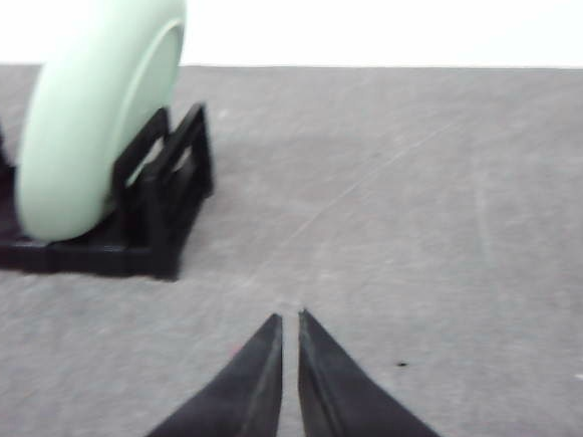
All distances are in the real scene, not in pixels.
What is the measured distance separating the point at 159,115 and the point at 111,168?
6.6 centimetres

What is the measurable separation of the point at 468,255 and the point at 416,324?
8.1 cm

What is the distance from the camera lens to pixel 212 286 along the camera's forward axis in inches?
11.62

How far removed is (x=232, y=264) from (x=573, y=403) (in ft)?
0.688

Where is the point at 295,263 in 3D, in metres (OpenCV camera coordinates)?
(0.003, 0.031, 0.314)

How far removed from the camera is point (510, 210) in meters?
0.367

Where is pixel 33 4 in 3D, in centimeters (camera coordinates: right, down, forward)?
(-37.0, -30.6, 65.1)

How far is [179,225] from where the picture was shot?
31.3cm

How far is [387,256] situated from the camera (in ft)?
1.049

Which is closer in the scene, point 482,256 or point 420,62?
point 482,256

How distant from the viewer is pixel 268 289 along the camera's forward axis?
11.55 inches

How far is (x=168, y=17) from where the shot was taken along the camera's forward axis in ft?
0.853

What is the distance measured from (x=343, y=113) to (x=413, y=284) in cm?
29.3

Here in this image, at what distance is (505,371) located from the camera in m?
0.242

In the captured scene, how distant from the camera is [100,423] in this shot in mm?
218

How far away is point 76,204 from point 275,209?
0.160 meters

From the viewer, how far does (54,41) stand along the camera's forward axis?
206 mm

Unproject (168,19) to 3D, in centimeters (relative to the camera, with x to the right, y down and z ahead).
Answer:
(-7.1, -11.4, 26.1)

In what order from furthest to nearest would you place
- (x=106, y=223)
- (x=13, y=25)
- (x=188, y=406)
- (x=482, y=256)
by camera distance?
(x=13, y=25) > (x=482, y=256) > (x=106, y=223) > (x=188, y=406)

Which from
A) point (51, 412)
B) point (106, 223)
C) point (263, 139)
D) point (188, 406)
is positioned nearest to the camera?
point (188, 406)

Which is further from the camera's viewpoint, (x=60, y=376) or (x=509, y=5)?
(x=509, y=5)

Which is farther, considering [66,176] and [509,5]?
[509,5]

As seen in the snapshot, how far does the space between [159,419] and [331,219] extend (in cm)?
19.3
